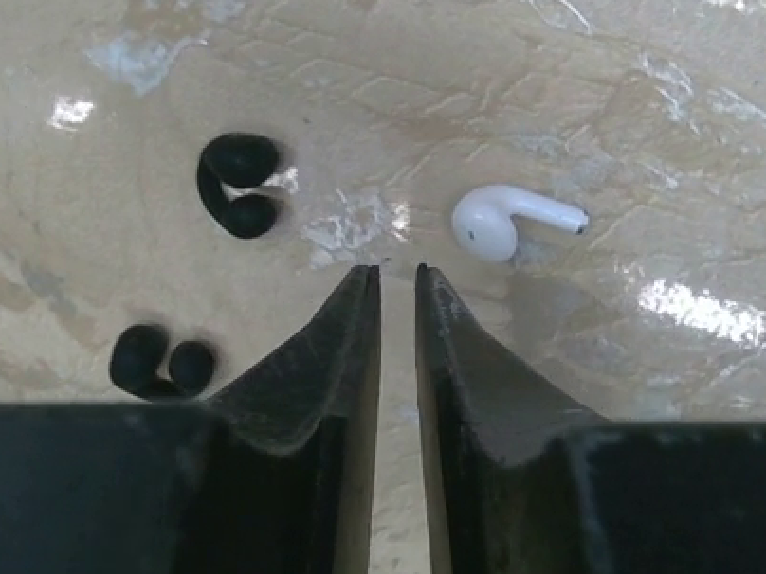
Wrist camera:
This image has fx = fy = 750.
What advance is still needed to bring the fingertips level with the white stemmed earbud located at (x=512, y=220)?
3.1 centimetres
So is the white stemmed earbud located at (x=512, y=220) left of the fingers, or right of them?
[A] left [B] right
B
